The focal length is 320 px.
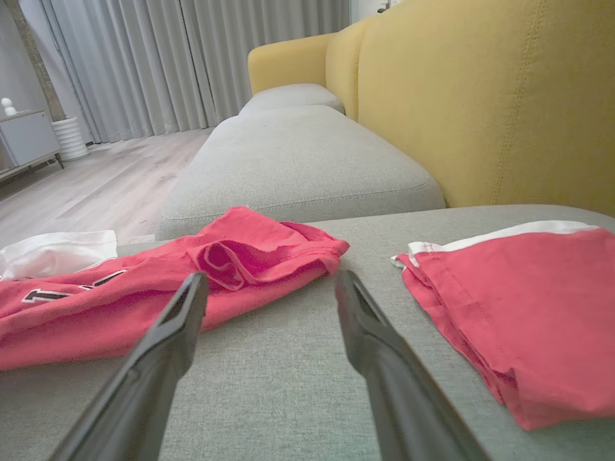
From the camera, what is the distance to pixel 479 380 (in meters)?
0.190

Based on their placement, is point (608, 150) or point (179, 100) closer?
point (608, 150)

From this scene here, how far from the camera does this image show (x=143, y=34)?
306.3cm

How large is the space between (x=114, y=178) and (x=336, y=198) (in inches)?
81.09

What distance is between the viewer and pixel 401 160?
26.82 inches

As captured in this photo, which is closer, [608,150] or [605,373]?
[605,373]

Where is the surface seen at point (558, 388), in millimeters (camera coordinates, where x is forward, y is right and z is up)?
(154, 119, -75)

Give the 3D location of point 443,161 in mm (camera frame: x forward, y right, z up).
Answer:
(659, 261, 132)

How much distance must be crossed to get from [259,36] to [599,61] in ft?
10.869

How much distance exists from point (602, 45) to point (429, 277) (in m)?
0.433

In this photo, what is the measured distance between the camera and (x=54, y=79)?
292.8 centimetres

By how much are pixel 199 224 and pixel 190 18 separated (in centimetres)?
334.4

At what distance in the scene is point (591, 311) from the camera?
19.3 centimetres

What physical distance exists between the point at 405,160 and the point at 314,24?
10.128ft

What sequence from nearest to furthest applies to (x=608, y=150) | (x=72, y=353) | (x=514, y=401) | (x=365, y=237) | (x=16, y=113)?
1. (x=514, y=401)
2. (x=72, y=353)
3. (x=365, y=237)
4. (x=608, y=150)
5. (x=16, y=113)

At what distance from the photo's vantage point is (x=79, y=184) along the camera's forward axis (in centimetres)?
205.2

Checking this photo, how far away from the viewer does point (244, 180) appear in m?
0.626

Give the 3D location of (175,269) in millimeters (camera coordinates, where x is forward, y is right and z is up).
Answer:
(242, -106, -31)

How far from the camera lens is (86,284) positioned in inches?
10.32

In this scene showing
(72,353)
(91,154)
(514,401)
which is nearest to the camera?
(514,401)

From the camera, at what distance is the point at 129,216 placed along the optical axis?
1441 millimetres

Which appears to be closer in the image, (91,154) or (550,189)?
(550,189)

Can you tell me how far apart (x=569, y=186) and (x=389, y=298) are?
0.435 metres
